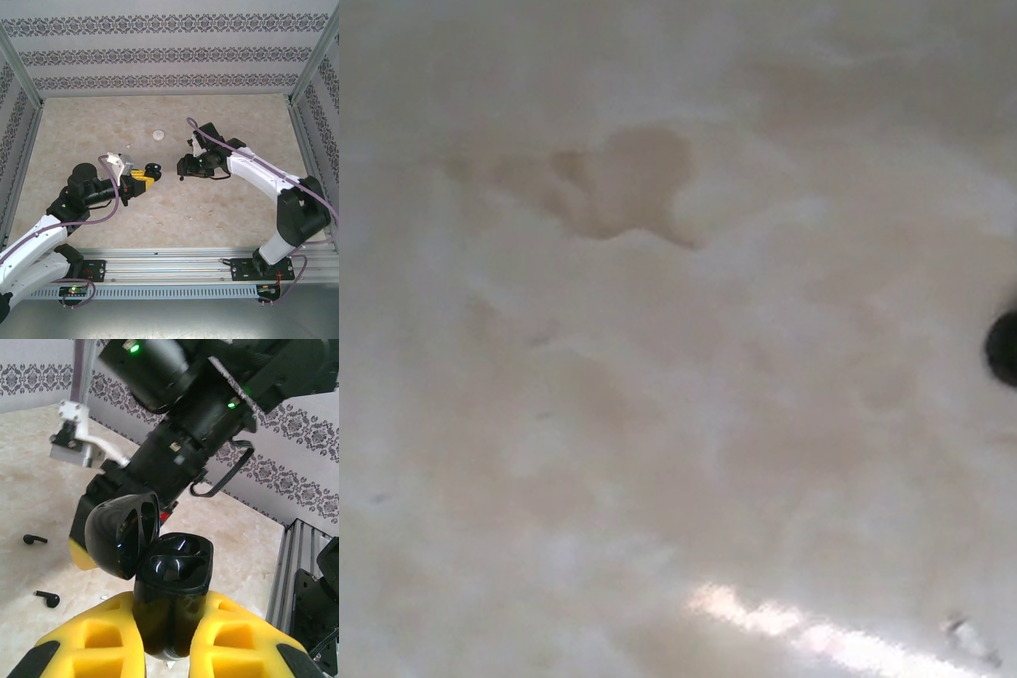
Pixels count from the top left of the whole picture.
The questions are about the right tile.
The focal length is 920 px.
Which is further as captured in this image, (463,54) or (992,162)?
(463,54)

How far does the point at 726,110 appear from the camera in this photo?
205 millimetres

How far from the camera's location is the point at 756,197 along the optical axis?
0.665 feet

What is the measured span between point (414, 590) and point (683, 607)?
9.6cm

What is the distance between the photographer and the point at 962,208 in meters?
0.178

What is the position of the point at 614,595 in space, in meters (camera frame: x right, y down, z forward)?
(-0.016, 0.066, 0.235)

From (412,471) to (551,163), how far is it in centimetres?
10.1

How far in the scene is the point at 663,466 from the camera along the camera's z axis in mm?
223

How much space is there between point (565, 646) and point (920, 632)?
0.102 meters

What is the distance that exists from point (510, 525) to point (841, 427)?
0.339ft

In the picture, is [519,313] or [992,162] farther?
[519,313]

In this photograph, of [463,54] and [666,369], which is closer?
[666,369]

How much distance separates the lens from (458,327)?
0.838 ft

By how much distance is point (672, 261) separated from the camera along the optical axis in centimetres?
21.6

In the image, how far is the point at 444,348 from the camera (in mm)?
259

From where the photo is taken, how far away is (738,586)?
0.214m

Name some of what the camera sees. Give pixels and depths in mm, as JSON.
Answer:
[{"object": "worktop", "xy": [372, 422], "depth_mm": 279}]

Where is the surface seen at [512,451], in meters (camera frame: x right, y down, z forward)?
(-0.044, 0.030, 0.249)
